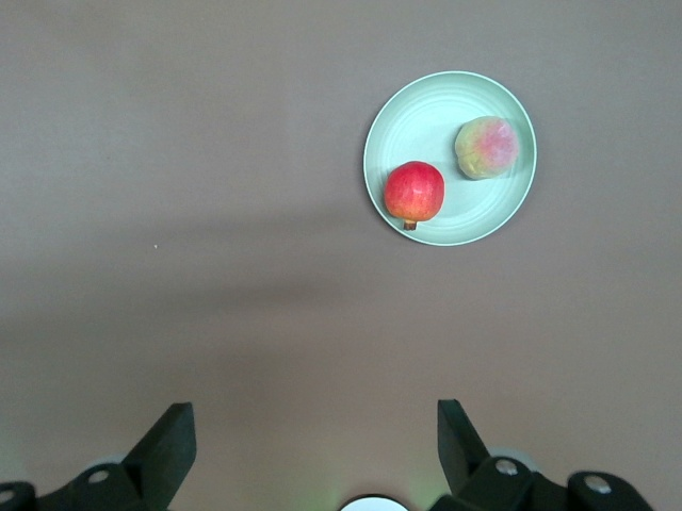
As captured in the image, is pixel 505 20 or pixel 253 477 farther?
pixel 253 477

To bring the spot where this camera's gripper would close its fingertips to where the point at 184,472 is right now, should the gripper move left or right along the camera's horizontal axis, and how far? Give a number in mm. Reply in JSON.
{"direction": "left", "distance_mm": 42}

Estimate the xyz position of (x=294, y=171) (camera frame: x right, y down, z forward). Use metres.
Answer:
(-0.068, -0.118, 0.573)

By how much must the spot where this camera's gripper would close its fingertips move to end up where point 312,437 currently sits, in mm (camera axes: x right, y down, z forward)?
(-40, 236, 511)

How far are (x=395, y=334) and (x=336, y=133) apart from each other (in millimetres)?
305

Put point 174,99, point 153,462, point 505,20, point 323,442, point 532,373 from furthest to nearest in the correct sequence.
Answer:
1. point 323,442
2. point 532,373
3. point 174,99
4. point 505,20
5. point 153,462

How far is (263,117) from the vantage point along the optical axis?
1.826ft

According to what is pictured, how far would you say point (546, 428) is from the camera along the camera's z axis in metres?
0.647

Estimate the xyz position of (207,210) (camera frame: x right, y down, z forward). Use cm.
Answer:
(-19.6, -6.8, 59.2)

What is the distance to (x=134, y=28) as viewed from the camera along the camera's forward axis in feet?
1.764

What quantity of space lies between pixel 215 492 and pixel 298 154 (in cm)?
59.2

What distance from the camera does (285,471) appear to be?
694 mm

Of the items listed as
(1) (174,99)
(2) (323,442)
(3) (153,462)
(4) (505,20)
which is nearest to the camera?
(3) (153,462)

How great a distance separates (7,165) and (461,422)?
28.40 inches

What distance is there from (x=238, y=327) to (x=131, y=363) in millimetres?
192

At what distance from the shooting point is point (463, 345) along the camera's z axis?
2.038ft

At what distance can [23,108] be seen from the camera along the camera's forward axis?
1.871 ft

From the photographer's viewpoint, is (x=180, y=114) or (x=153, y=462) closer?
(x=153, y=462)

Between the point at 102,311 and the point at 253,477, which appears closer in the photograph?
the point at 102,311

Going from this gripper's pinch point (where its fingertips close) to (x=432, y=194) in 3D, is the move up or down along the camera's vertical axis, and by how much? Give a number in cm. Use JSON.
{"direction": "up", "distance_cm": 13.7}

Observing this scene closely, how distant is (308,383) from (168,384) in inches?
9.00

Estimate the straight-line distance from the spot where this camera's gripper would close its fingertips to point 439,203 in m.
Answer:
0.397

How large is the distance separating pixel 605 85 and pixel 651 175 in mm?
136

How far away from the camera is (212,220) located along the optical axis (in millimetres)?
595

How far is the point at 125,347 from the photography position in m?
0.653

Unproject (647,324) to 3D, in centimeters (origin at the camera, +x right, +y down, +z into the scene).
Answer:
(44.4, 9.8, 59.7)

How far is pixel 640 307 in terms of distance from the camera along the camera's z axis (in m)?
0.591
